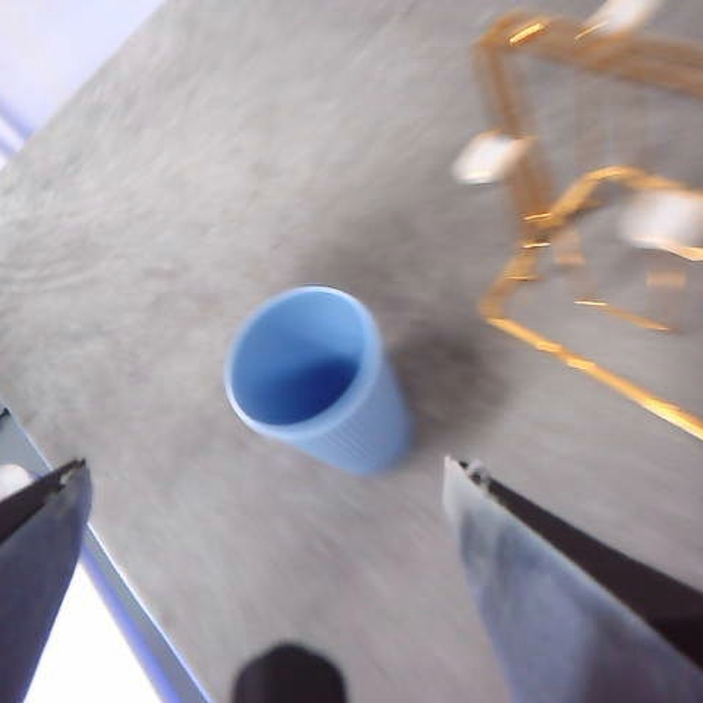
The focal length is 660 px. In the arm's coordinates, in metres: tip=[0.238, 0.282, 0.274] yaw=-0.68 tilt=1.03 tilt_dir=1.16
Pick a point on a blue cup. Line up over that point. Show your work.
Blue cup: pixel (309, 380)
Spot straight below the gripper: (480, 670)
Gap right in the picture ≈ -0.068 m
Gap up in the picture ≈ 0.155 m
Picture right, in the arm's axes = (cos(yaw), sin(yaw)) = (cos(-0.68), sin(-0.68)) = (0.778, -0.629)
Picture up, in the arm's axes = (-sin(yaw), cos(yaw)) = (0.629, 0.778)
Move = gap right × picture right + gap up × picture up = -0.068 × (0.778, -0.629) + 0.155 × (0.629, 0.778) = (0.045, 0.163) m
Goal = tip + move = (0.238, 0.282) + (0.045, 0.163) = (0.283, 0.445) m
Length of the move = √(0.045² + 0.163²) = 0.169 m
Lined up already (within 0.02 m)? 0.169 ≥ 0.02, so no
